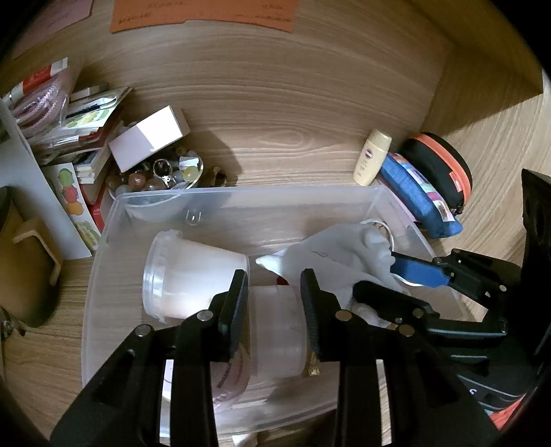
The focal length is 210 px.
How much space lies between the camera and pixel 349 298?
126 mm

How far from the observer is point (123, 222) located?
5.37 inches

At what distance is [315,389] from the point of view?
12.8cm

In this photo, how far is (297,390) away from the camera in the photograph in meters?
0.126

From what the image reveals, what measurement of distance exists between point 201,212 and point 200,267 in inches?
2.28

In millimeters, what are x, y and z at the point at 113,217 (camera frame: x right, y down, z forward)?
(-117, -3, 121)

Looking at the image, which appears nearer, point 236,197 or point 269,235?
point 236,197

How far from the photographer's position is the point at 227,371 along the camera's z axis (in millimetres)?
85

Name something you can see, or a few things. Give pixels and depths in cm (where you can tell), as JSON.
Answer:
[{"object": "clear plastic bin", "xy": [241, 201]}, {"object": "white box", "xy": [148, 138], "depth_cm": 15.4}, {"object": "translucent round container", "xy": [275, 337], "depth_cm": 9.9}, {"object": "white lidded tub", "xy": [186, 272], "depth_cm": 12.0}, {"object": "cream bottle", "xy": [372, 156], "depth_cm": 30.4}]

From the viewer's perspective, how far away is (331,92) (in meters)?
0.247

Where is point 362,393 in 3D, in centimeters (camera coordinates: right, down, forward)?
(2.5, 4.8, 4.1)

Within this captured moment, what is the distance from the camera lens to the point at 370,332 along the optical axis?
66 millimetres

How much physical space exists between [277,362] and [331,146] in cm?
31.0

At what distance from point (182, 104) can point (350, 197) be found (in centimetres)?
21.5

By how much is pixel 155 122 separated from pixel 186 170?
6.0 cm

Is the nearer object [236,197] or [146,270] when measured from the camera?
[146,270]

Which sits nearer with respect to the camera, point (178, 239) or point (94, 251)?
point (178, 239)

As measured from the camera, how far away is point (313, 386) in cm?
12.9
